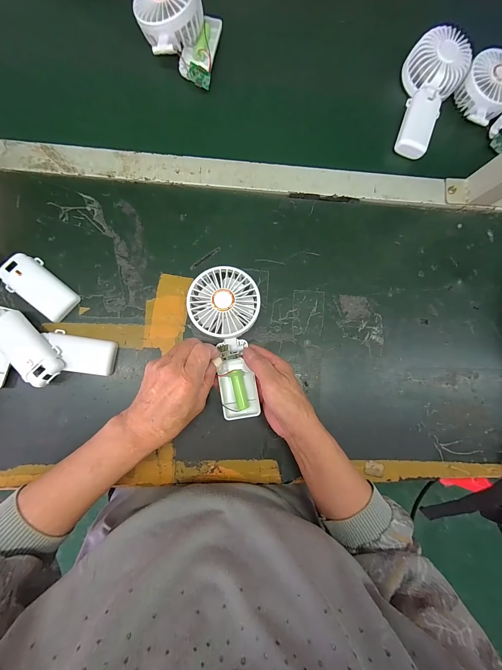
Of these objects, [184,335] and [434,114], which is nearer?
[184,335]

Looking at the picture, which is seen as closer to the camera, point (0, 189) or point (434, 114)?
point (0, 189)

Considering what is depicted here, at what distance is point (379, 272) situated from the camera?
15.59 inches

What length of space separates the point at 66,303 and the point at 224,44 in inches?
17.05

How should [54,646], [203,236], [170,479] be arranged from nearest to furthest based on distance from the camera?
[54,646] → [170,479] → [203,236]

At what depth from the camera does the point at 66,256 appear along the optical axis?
352 mm

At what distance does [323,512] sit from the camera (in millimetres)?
318

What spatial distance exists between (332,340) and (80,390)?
1.106 ft

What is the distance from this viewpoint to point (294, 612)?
0.664 feet

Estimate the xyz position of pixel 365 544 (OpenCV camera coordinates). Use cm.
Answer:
(12.6, 23.0, 29.5)

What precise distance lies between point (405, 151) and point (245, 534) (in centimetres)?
54.2

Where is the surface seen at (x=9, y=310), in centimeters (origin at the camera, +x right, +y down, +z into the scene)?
(-29.2, -3.0, 32.4)

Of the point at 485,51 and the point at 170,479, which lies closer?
the point at 170,479

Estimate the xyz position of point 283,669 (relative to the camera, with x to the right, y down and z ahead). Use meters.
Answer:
(0.021, 0.214, 0.172)

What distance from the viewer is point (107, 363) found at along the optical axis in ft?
1.12

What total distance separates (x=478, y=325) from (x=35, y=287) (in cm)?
61.1

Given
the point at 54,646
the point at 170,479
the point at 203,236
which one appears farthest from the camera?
the point at 203,236

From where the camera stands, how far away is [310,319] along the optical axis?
37.8cm

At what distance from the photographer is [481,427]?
1.257ft

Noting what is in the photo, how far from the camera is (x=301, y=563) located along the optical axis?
0.23 metres

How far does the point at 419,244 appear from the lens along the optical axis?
0.40 metres

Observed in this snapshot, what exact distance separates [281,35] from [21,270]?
0.50 metres

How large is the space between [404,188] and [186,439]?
473 mm
